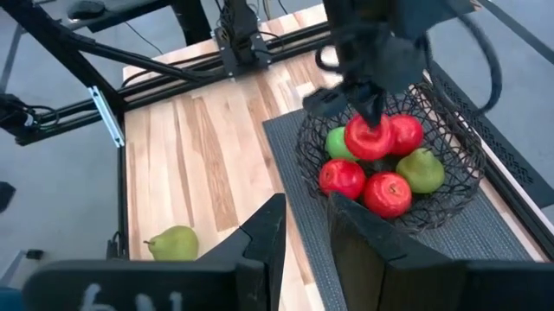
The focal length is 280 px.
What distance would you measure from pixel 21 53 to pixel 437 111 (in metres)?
3.313

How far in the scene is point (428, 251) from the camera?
0.206ft

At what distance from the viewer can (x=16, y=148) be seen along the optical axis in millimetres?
1768

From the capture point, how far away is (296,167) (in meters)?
0.618

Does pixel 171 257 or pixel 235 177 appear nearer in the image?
pixel 171 257

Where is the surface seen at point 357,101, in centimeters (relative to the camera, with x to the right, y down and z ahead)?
(10.1, -7.4, 37.4)

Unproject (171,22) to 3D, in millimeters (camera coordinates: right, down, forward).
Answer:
(-902, -1113, 2313)

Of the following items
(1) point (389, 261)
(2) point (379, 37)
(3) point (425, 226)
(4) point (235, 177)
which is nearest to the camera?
(1) point (389, 261)

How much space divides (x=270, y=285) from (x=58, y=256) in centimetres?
177.1

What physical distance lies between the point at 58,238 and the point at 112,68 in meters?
1.108

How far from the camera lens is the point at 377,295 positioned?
6.4 centimetres

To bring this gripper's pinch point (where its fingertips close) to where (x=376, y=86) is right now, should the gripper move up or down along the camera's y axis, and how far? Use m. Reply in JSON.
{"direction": "up", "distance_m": 0.112}

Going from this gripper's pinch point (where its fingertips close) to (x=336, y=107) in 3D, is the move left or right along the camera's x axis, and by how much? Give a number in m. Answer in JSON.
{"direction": "right", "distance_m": 0.059}

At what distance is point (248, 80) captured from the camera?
0.768 metres

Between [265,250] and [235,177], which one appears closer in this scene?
[265,250]

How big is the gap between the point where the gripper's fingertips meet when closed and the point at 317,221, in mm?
462

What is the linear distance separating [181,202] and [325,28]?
0.615 meters

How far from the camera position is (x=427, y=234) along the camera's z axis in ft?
1.683

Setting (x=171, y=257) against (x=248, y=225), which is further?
(x=171, y=257)

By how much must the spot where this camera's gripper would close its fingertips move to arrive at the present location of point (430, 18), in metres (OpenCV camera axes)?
(0.133, -0.151, 0.158)

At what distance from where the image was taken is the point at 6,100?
681 mm

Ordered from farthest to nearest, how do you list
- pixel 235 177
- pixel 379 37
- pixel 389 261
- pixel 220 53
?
pixel 220 53 > pixel 235 177 > pixel 379 37 > pixel 389 261

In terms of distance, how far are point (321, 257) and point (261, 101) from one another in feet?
1.331

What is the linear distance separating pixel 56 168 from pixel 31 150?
277 millimetres

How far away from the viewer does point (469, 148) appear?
56.0 centimetres

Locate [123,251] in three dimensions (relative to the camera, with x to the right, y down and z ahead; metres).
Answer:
(-0.324, 0.195, 0.574)

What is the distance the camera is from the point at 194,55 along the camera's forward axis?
0.845 metres
